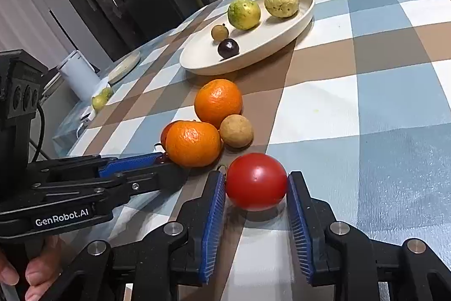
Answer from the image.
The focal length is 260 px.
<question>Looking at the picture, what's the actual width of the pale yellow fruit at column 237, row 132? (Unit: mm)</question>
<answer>25 millimeters.</answer>
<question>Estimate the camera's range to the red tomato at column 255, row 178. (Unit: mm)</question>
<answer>118 millimeters.</answer>
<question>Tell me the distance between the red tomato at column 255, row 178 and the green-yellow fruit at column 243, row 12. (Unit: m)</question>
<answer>0.288 meters.</answer>
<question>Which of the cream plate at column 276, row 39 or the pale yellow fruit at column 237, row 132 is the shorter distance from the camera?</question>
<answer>The pale yellow fruit.</answer>
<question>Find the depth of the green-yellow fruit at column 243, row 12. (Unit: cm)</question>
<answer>34.6 centimeters.</answer>
